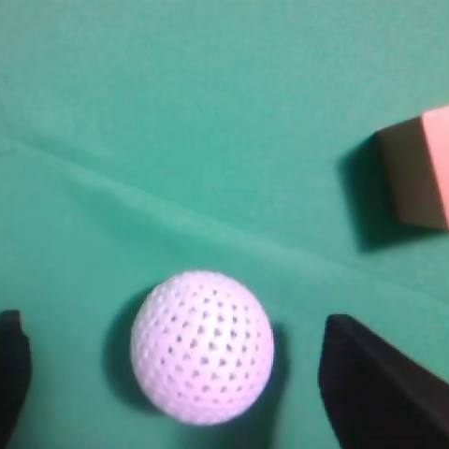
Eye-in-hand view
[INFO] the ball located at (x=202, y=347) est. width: 0.04 m.
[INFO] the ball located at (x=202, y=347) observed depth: 0.12 m.
